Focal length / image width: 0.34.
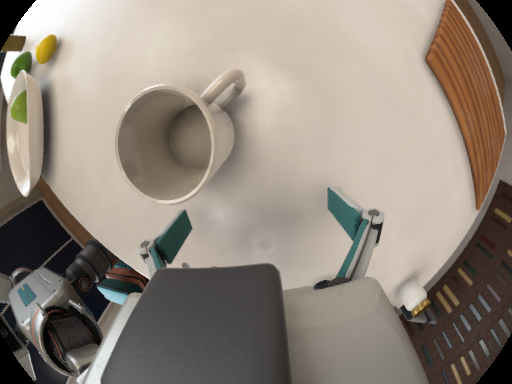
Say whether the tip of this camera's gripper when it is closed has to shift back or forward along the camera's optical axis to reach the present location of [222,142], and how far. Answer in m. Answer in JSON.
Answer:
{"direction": "back", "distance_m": 0.049}

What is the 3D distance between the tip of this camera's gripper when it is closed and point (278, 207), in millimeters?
63

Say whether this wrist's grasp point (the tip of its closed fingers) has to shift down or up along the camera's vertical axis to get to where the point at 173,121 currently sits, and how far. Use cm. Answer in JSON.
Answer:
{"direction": "up", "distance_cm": 10.2}

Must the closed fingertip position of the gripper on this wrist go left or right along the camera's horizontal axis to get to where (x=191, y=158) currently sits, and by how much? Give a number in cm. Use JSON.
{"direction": "left", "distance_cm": 7.8}

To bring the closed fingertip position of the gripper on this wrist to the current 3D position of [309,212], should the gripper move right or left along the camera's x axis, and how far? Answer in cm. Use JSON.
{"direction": "right", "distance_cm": 7.2}

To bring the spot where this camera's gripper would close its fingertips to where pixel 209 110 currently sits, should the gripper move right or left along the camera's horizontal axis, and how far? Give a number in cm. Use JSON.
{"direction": "left", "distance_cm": 3.0}

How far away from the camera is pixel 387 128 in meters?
0.182

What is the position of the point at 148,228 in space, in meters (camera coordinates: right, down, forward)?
(-0.177, 0.060, 0.248)

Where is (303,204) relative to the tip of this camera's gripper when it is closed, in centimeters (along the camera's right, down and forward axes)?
(6.2, -0.1, 5.4)

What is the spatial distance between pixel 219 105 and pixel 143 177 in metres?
0.101

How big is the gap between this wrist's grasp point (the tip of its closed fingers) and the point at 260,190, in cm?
5.2

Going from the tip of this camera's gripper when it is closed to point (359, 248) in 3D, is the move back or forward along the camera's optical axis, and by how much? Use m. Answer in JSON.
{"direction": "back", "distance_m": 0.093}

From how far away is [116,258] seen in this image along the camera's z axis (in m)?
0.559

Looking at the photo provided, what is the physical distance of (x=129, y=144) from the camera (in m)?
0.121

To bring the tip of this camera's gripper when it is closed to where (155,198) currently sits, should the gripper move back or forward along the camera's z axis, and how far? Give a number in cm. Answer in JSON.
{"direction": "back", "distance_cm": 4.9}

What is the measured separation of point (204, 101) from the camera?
0.104 meters

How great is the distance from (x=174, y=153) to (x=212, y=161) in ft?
0.385

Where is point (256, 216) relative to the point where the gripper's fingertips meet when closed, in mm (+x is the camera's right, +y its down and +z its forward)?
(0, 15, 62)

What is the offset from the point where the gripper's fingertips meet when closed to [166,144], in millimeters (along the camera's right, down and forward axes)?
(-107, -74, 14)
